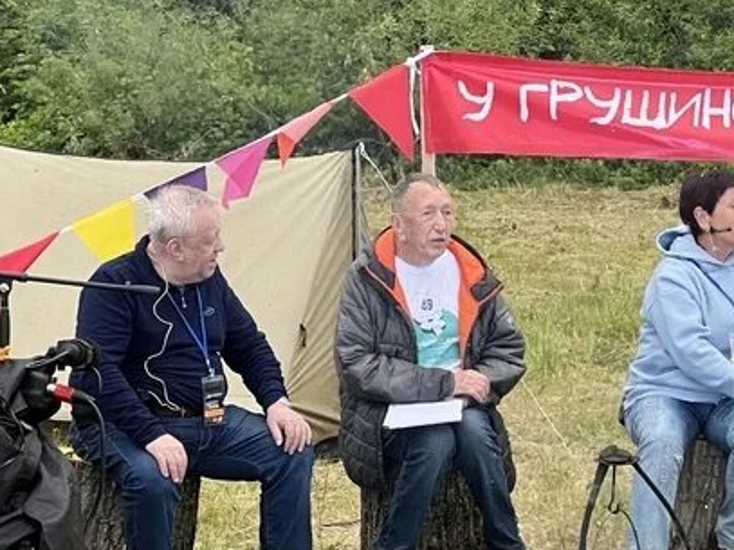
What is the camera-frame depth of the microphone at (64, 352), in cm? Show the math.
Opposite edges: (33, 358), (96, 358)
Physical size across the view ≈ 11.6 cm
Size in pixels = 96 - 33 = 63 px
Focal length ≈ 2260 px
Depth = focal length × physical size / size in pixels = 2260 × 11.6 / 63 = 416.1 cm
